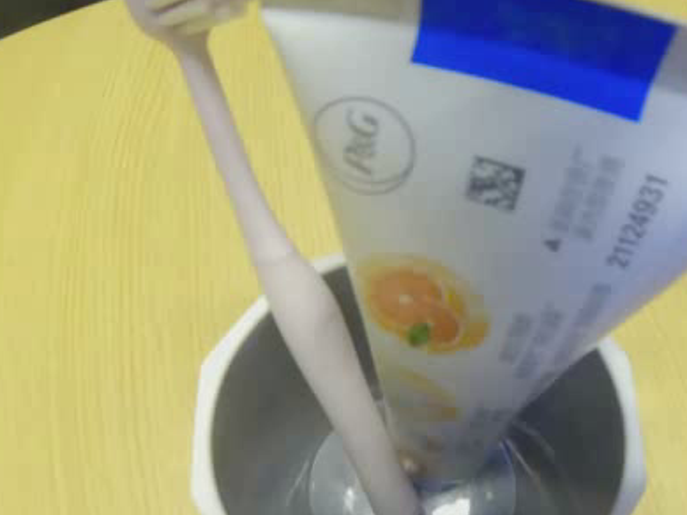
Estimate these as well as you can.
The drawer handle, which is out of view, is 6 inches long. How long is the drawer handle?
The drawer handle is 6 inches long.

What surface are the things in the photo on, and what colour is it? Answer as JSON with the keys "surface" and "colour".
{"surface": "table", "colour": "yellow"}

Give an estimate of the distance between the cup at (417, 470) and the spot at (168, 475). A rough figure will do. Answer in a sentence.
Taking depth into account, the cup at (417, 470) and the spot at (168, 475) are 0.13 m apart.

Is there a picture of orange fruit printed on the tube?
Yes, the tube has a picture of orange fruit on it.

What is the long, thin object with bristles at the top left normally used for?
Brushing teeth

